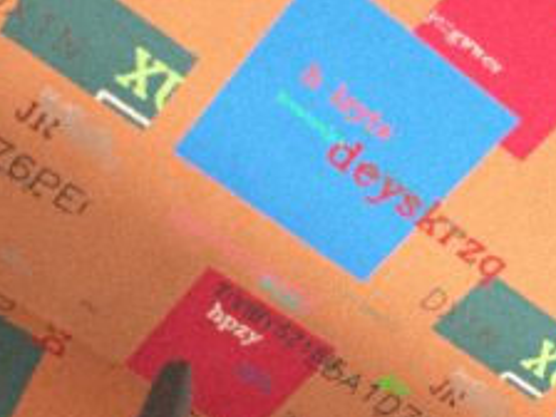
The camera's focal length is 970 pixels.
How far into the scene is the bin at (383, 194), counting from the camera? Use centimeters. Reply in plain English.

It's about 15.6 cm away.

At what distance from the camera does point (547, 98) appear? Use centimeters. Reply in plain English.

14.5 cm.

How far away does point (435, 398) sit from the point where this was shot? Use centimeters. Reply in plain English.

Roughly 17.4 cm from the viewpoint.

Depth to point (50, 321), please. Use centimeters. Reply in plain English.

It's about 17.4 cm away.

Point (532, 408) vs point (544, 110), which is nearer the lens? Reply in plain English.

Point (544, 110), I think.

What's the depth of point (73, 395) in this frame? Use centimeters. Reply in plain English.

It's roughly 16.5 cm from the lens.

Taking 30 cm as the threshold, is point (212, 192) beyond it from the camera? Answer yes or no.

no

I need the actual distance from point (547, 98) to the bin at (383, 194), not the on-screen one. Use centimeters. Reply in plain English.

About 3.0 cm.

